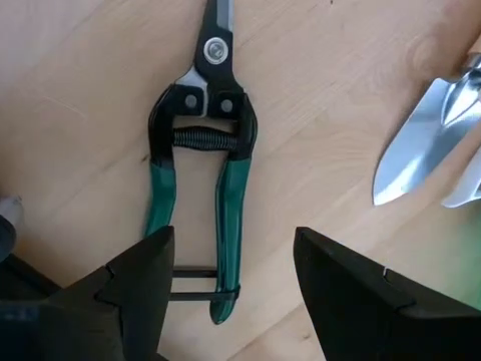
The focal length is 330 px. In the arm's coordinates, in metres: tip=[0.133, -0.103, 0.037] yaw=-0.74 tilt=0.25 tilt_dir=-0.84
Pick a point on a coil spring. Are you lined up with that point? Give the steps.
Coil spring: at (201, 138)
Spot straight below the gripper: (199, 186)
Offset right in the image ≈ -0.001 m
Offset up in the image ≈ 0.025 m
Image right, in the arm's axes = (cos(yaw), sin(yaw)) = (cos(-0.74), sin(-0.74)) = (0.738, -0.674)
Image up, in the arm's axes = (-sin(yaw), cos(yaw)) = (0.674, 0.738)
Move = offset right × image right + offset up × image up = -0.001 × (0.738, -0.674) + 0.025 × (0.674, 0.738) = (0.016, 0.019) m
Goal = tip + move = (0.133, -0.103) + (0.016, 0.019) = (0.149, -0.084) m
Distance to move = √(0.016² + 0.019²) = 0.025 m
Lined up (within 0.02 m)? 0.025 ≥ 0.02, so no
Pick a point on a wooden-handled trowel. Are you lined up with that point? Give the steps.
Wooden-handled trowel: at (448, 111)
Spot straight below the gripper: (199, 186)
Offset right in the image ≈ 0.127 m
Offset up in the image ≈ 0.032 m
Image right, in the arm's axes = (cos(yaw), sin(yaw)) = (cos(-0.74), sin(-0.74)) = (0.738, -0.674)
Image up, in the arm's axes = (-sin(yaw), cos(yaw)) = (0.674, 0.738)
Move = offset right × image right + offset up × image up = 0.127 × (0.738, -0.674) + 0.032 × (0.674, 0.738) = (0.115, -0.062) m
Goal = tip + move = (0.133, -0.103) + (0.115, -0.062) = (0.248, -0.165) m
Distance to move = √(0.115² + (-0.062)²) = 0.131 m
Lined up (within 0.02 m)? 0.131 ≥ 0.02, so no
